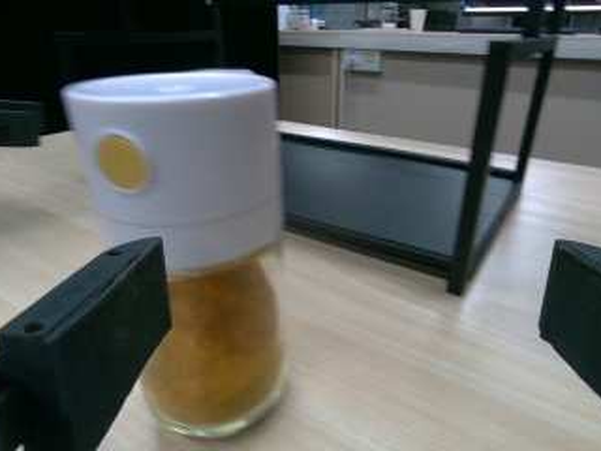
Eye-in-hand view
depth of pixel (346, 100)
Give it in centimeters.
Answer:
About 166.2 centimeters.
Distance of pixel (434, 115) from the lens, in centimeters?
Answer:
It's roughly 146.9 centimeters from the lens.
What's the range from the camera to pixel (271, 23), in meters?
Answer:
Approximately 1.468 meters.
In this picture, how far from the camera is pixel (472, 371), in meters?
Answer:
That's 0.211 meters.
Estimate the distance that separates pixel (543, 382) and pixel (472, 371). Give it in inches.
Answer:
I'd say 1.4 inches.
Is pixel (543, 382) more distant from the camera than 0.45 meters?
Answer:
Nope
